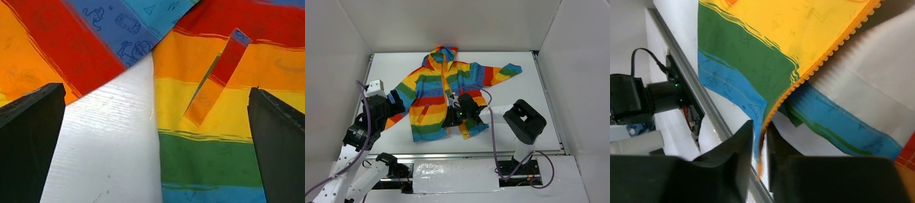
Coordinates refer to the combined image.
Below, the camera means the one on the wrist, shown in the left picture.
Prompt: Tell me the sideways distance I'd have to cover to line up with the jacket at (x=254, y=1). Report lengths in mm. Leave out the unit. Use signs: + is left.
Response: -113

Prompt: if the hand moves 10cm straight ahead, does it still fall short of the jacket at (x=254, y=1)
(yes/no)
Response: Yes

